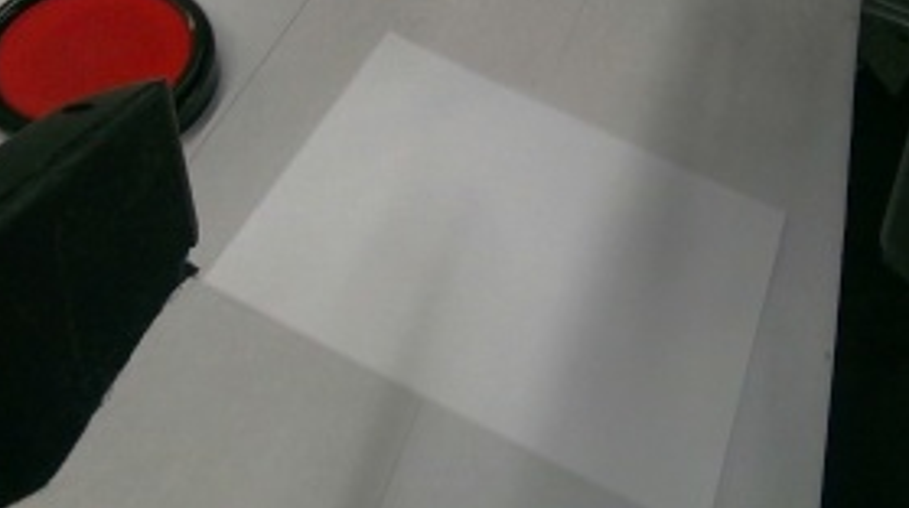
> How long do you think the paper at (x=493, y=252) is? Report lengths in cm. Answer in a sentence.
I'd put the paper at (x=493, y=252) at 14.5 cm.
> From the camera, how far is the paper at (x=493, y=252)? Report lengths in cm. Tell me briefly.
20.9 cm from the camera.
